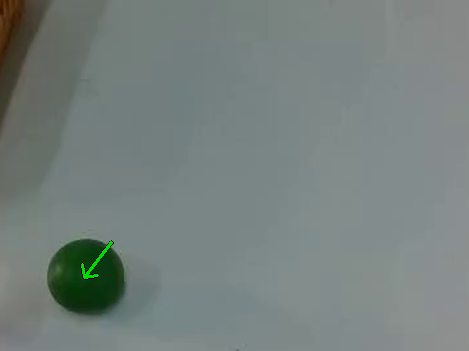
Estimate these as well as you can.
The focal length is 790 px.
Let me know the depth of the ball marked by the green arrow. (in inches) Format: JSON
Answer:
{"estimate_in": 17}
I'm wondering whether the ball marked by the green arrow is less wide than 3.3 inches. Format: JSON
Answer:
{"estimate": true}
